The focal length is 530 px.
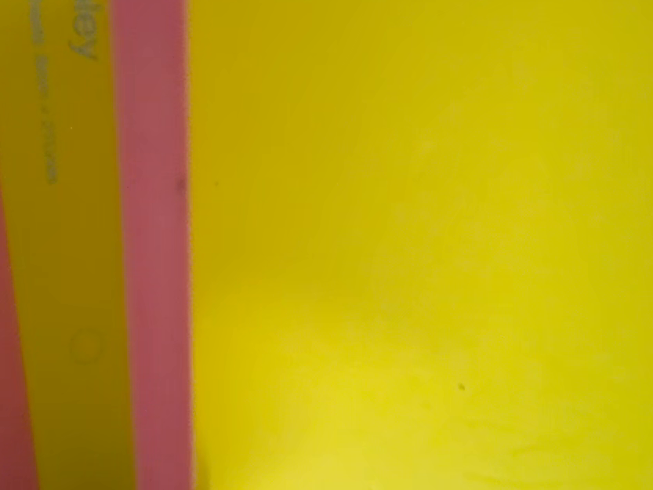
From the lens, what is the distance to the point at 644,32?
0.130 meters

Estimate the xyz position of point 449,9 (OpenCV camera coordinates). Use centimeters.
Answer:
(2.1, -4.0, 10.6)

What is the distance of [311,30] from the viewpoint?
3.72 inches

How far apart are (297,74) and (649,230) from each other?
9.1 centimetres

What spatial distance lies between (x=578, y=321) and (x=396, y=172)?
0.190 feet

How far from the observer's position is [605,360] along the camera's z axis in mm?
144

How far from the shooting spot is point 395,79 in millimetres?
104

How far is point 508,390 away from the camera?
13.2 centimetres

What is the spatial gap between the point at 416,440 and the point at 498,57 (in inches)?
2.91

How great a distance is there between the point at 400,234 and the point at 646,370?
0.077 meters

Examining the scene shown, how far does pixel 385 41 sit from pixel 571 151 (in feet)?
0.158

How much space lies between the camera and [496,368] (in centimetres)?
12.9

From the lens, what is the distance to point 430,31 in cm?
10.5

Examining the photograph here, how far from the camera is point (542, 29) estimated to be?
4.60 inches

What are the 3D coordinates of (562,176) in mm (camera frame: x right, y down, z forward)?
(45, -14, 127)

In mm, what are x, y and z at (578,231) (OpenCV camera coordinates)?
(50, -3, 132)

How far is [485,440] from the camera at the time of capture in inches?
5.18

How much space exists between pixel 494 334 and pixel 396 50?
60 millimetres
